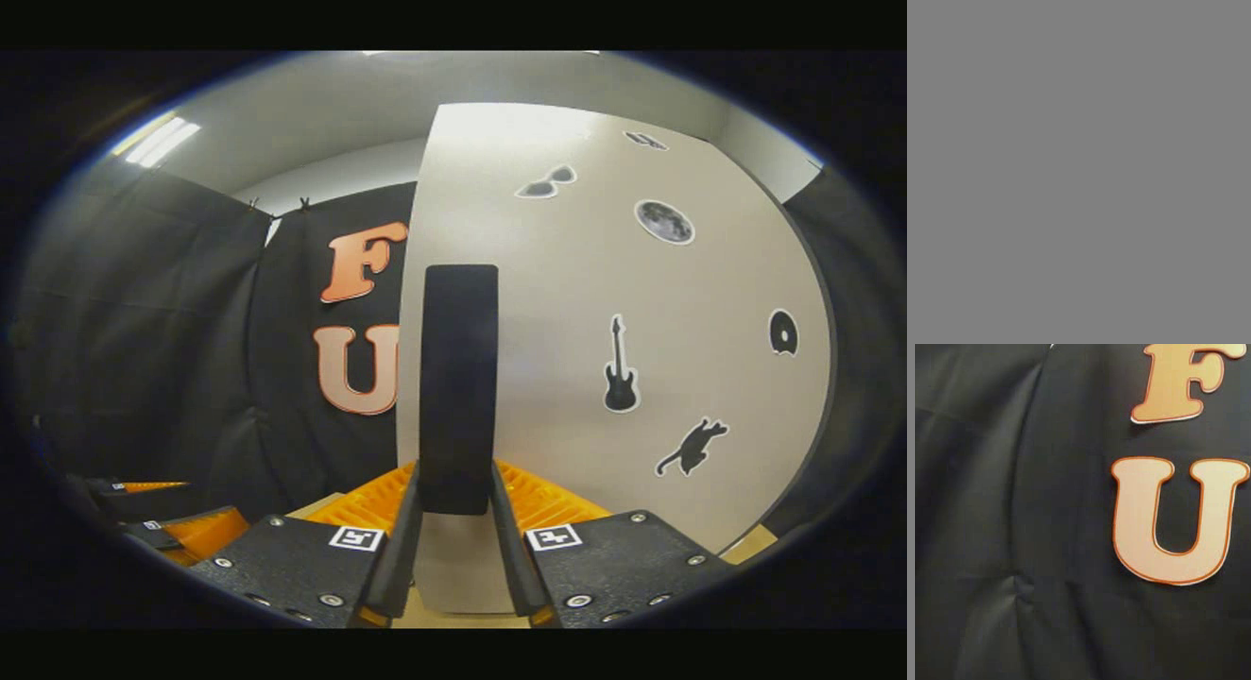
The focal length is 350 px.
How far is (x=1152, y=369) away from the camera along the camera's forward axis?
2.794 feet

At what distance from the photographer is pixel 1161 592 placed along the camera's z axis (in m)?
0.721

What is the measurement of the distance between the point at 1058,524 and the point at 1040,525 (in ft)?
0.159

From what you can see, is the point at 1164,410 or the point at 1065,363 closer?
the point at 1164,410

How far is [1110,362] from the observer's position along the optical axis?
93.7 centimetres

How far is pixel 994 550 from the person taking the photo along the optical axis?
85.5 cm

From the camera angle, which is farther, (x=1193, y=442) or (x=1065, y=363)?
(x=1065, y=363)

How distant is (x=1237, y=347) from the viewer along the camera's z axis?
2.448 feet

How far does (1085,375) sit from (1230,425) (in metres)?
0.483

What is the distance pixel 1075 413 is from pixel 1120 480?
279 mm

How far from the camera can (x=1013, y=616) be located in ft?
2.754

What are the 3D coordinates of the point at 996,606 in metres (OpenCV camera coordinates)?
(-0.235, 0.242, 0.822)

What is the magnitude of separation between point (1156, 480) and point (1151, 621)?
1.173 feet

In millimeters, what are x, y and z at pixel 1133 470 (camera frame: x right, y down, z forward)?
(116, -110, 807)

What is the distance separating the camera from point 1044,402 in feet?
3.217

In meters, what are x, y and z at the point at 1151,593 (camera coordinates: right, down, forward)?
(0.145, 0.203, 0.733)

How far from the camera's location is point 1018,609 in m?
0.852

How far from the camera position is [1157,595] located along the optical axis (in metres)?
0.724

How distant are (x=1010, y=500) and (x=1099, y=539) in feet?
0.898

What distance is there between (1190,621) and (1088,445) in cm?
55.5

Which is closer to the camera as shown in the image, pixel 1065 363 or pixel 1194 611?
pixel 1194 611
